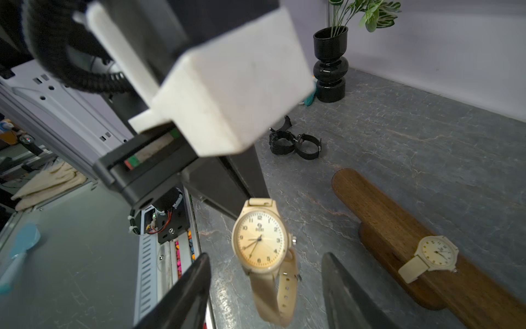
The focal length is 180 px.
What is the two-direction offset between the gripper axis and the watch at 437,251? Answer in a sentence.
To line the gripper up with the watch at 437,251 in its own frame, it should move 18.8 cm to the right and 8.6 cm down.
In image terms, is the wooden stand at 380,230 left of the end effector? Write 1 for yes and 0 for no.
0
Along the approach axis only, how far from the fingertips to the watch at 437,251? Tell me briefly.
Approximately 7.7 cm.
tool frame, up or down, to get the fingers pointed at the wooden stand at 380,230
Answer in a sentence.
To aim directly at the wooden stand at 380,230, the end effector must shift, in its own frame, down.
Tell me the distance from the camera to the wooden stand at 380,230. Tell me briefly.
Roughly 24.2 cm from the viewpoint.
